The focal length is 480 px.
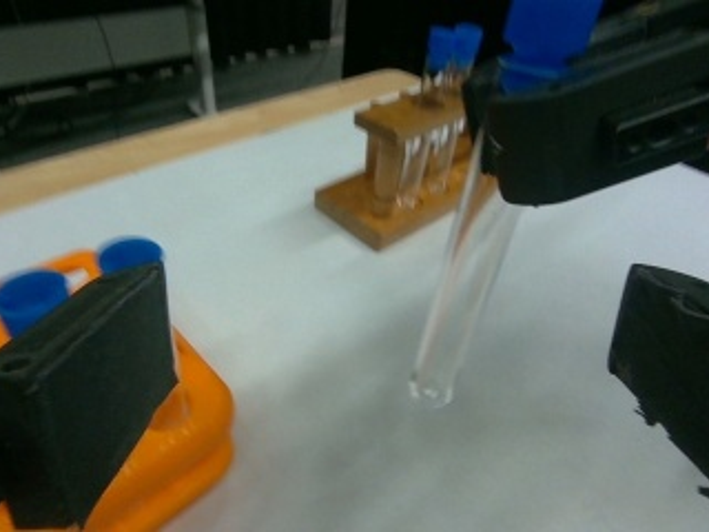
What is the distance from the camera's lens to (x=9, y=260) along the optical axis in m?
0.29

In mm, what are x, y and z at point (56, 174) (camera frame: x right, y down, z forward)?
(-251, -78, 396)

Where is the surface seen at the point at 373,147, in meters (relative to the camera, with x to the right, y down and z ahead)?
(0.013, -0.085, 0.343)

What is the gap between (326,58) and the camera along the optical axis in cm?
248.4

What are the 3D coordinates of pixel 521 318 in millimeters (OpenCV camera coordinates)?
(99, 31, 285)

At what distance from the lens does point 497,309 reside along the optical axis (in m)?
0.29

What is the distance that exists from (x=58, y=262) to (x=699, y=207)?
0.46m

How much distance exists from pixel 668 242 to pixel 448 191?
166 mm

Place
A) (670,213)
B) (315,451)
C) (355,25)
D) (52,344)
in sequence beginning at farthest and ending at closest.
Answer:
1. (355,25)
2. (670,213)
3. (315,451)
4. (52,344)

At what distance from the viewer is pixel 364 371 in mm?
246

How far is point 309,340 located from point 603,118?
0.642 feet

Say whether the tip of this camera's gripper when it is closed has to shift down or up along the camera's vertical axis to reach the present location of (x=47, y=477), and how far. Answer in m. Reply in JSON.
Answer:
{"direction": "down", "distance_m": 0.020}

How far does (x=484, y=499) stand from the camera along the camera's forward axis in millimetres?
201

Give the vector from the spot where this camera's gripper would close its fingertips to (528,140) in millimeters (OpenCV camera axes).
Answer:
(25, -30, -21)

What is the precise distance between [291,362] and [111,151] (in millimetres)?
305

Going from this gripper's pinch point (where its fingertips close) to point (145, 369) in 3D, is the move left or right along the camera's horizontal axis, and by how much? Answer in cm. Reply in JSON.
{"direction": "left", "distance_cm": 4.4}

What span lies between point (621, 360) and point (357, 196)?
10.44 inches

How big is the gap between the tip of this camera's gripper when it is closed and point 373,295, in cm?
17.6

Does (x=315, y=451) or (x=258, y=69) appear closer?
(x=315, y=451)

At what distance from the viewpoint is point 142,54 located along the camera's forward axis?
1592mm

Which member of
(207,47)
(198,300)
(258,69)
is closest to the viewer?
(198,300)

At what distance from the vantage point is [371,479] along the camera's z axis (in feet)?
0.67

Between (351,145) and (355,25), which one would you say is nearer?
(351,145)

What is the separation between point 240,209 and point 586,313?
0.24 m

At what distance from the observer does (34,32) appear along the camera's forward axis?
4.435 ft

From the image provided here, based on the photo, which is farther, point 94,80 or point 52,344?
point 94,80

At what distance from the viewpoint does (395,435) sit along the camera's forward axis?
0.22m
